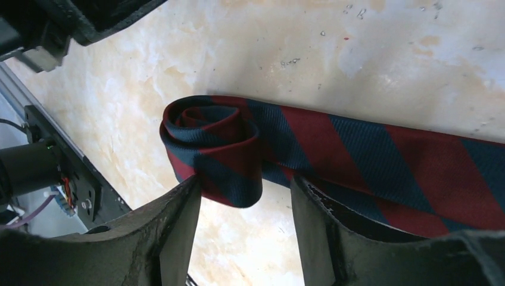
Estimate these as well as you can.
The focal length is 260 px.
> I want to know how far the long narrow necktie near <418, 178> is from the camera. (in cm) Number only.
11.1
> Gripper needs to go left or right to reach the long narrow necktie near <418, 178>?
right
